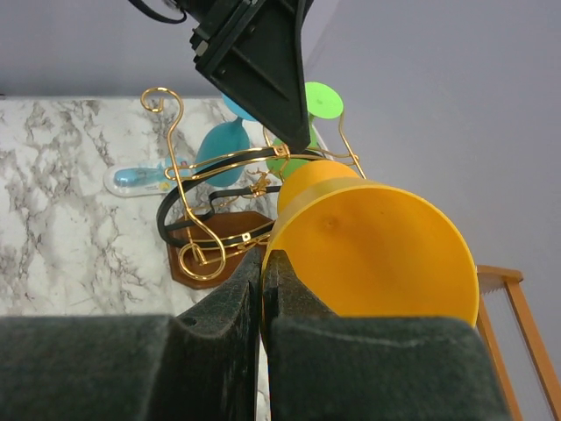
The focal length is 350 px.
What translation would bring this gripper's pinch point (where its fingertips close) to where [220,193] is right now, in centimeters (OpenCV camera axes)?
(-7.4, -4.3, 30.5)

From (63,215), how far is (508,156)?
73.0 centimetres

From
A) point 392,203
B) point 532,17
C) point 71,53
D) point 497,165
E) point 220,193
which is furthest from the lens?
point 71,53

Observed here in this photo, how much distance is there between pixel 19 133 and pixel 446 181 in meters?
0.771

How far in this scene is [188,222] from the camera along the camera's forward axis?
1.624 feet

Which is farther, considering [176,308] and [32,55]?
[32,55]

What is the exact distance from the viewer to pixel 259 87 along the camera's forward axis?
0.726 ft

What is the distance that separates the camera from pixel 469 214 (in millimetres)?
629

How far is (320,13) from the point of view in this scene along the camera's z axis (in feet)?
2.566

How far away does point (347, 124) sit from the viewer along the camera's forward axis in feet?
2.734

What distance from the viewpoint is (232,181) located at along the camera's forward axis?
584mm

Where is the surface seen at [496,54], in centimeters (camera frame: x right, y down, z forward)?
(34.2, -25.1, 54.4)

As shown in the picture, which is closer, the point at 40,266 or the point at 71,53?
the point at 40,266

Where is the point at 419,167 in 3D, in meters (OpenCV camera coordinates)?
(0.277, -0.089, 0.695)

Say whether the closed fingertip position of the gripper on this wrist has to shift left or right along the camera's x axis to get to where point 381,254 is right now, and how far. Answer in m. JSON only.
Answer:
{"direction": "right", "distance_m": 0.059}

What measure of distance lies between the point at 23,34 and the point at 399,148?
2.332ft

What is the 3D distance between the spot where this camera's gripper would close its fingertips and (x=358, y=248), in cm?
6.6

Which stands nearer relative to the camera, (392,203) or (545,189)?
(392,203)

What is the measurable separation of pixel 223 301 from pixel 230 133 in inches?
17.54

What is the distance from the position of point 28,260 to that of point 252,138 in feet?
1.621

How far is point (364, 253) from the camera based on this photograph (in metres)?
0.191

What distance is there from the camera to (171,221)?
0.624 metres

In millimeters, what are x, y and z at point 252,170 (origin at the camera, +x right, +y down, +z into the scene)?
(-65, -91, 762)

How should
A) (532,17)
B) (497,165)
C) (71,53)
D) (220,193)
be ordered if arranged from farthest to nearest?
(71,53), (497,165), (532,17), (220,193)

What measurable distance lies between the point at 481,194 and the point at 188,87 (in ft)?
2.179

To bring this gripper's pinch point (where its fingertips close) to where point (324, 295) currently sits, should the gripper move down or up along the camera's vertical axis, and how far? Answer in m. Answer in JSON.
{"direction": "down", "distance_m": 0.027}

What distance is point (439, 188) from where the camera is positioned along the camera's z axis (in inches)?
26.28
